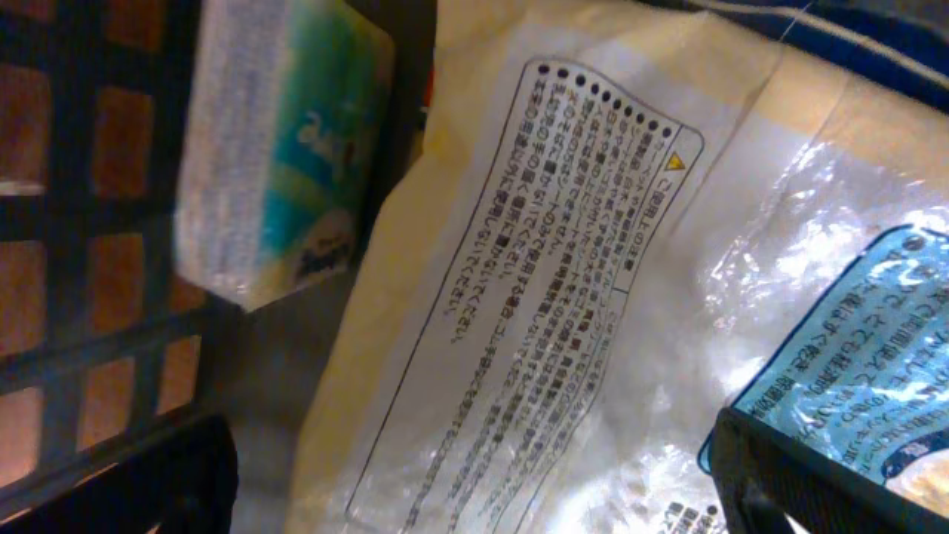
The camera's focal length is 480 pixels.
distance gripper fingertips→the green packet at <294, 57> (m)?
Approximately 0.088 m.

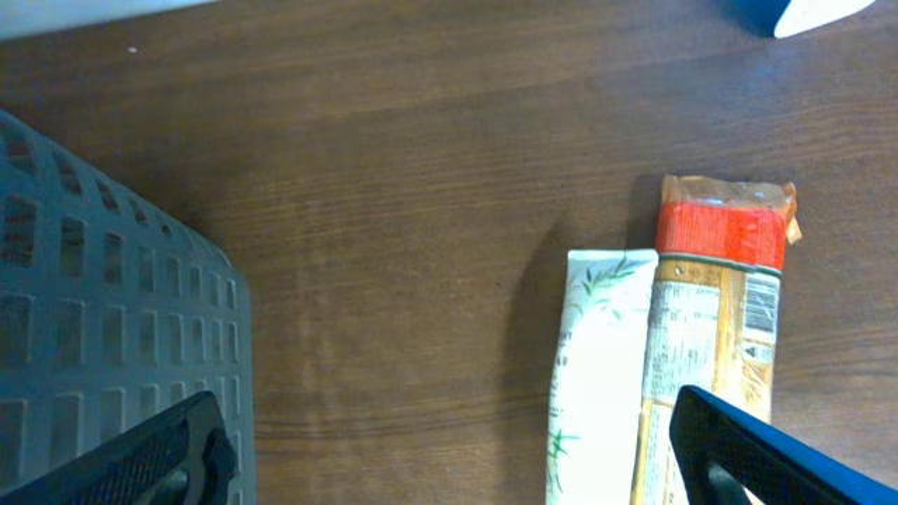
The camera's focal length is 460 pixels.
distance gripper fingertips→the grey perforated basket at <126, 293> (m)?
Approximately 0.197 m.

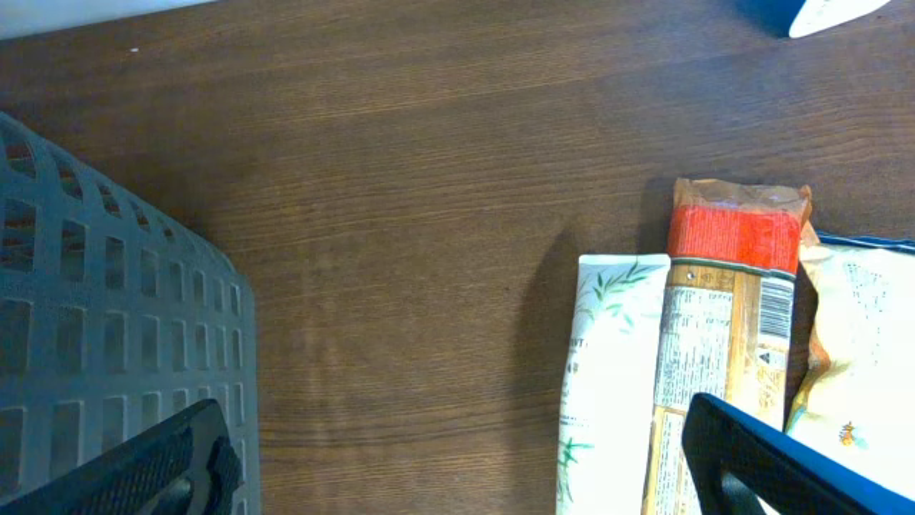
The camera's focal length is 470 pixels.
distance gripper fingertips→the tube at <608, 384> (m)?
Approximately 0.228 m.

